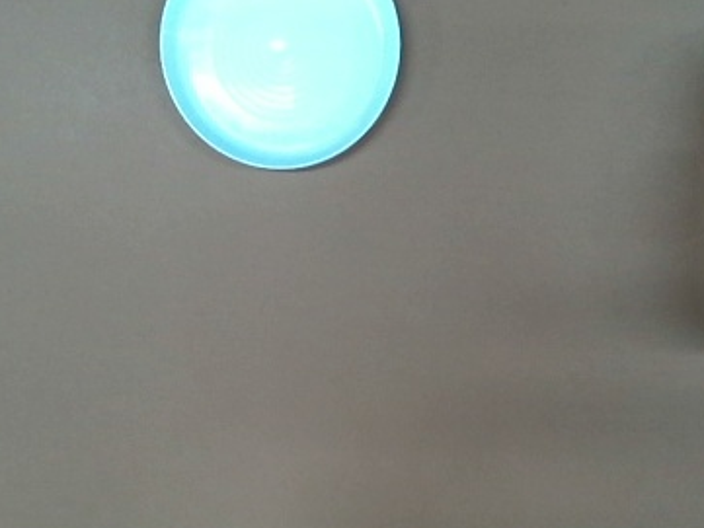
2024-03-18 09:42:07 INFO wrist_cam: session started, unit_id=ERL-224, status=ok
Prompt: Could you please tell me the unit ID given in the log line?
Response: It is ERL-224

Prompt: What's the range from the camera to the pale blue plate at column 281, row 41 (inches)?
Response: 23.8 in.

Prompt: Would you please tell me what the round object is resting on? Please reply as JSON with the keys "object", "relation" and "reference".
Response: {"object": "light blue plate", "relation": "on", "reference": "grey-brown surface"}

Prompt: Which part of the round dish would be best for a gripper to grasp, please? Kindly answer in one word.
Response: Rim

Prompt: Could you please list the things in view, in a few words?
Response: A light blue plate on a grey-brown surface

